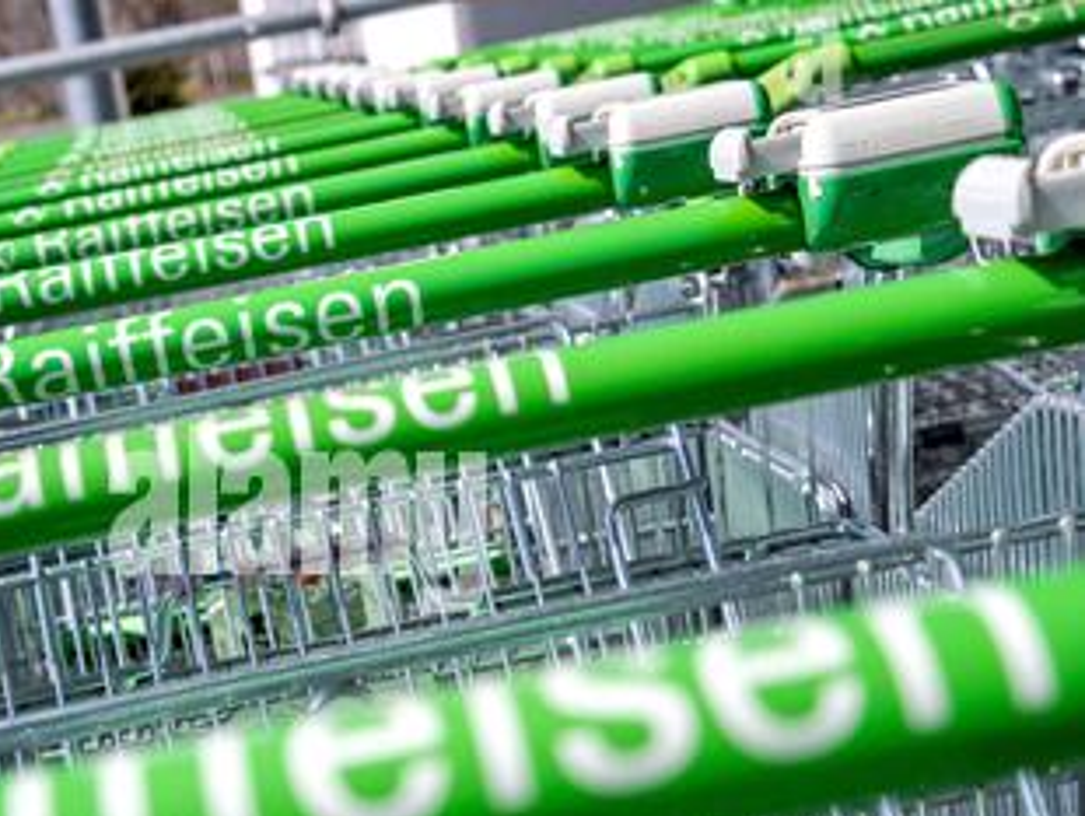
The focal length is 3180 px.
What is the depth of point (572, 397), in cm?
89.3
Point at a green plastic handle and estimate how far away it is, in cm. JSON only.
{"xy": [194, 341], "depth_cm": 106.4}
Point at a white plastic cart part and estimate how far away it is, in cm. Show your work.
Position in the image: (862, 134)
Opposite edges: (712, 159), (1002, 106)
Apparent size = √((1002 - 712)² + (159 - 106)²) = 295 px
True size ≈ 9.4 cm
Distance from the camera = focal length · true size / apparent size = 3180 · 9.4 / 295 = 101.3 cm
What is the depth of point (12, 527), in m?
0.89
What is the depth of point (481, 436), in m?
0.90
